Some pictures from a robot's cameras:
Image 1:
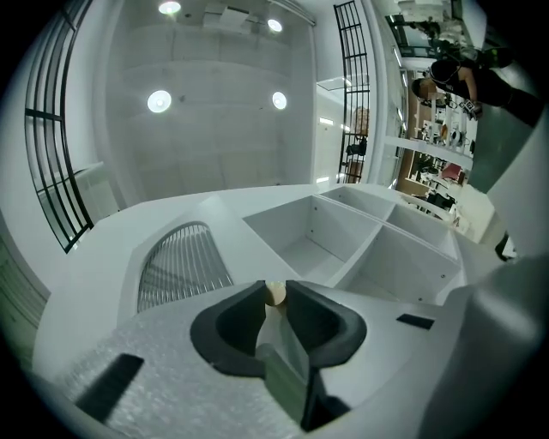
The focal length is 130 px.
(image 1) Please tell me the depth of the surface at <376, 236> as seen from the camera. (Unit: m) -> 0.33
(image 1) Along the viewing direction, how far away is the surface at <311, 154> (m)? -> 4.26
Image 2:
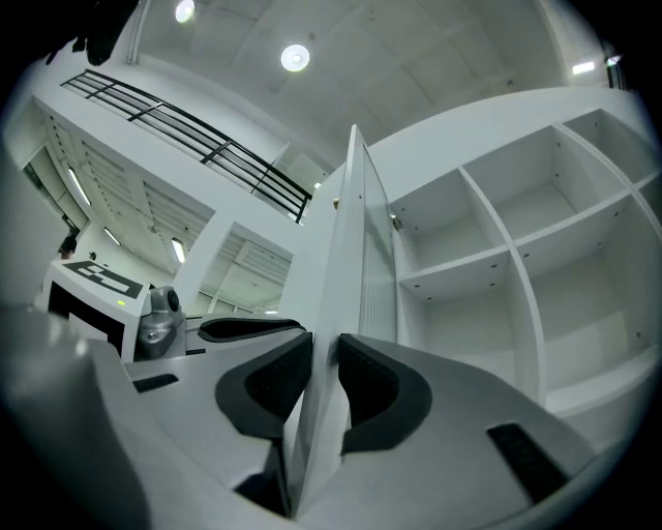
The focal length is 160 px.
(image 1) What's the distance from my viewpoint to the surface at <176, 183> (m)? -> 3.32
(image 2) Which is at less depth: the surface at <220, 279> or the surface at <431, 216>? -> surface at <431, 216>
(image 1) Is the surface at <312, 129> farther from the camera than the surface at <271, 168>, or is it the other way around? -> surface at <271, 168>
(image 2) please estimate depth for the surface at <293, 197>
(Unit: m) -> 2.41
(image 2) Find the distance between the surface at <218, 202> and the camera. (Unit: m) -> 1.37
